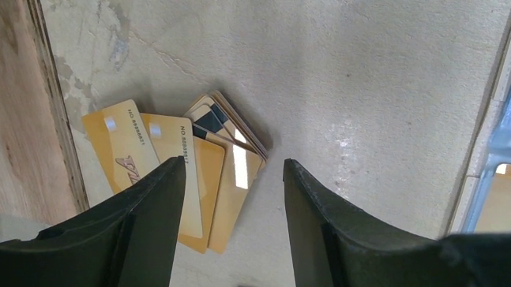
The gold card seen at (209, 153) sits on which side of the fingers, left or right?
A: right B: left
B
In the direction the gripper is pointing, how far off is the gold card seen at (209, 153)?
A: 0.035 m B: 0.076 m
A
